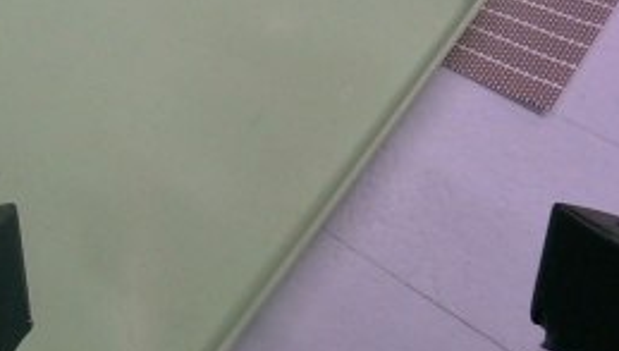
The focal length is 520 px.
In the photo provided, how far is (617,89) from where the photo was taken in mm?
222

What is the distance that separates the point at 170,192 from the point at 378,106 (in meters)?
0.087

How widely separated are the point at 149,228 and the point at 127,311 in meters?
0.030

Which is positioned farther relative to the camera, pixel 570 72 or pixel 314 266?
pixel 570 72

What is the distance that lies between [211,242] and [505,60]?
140 millimetres

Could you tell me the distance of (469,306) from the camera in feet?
0.580

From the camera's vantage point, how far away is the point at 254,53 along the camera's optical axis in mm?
219

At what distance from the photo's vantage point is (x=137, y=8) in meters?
0.228

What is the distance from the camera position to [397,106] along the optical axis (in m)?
0.208

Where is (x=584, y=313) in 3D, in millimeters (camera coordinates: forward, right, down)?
(89, 43, 22)

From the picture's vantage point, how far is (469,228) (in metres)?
0.190

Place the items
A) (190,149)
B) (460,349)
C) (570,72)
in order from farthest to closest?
(570,72) > (190,149) > (460,349)

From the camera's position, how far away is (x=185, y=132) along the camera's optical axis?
19.8cm

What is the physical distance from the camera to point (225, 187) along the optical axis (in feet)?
0.617

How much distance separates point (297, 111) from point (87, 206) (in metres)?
0.088

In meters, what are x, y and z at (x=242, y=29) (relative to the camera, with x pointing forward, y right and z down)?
(0.224, -0.029, -0.063)

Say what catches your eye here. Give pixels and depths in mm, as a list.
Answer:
- tray (87, 84): 207 mm
- white board (493, 299): 178 mm
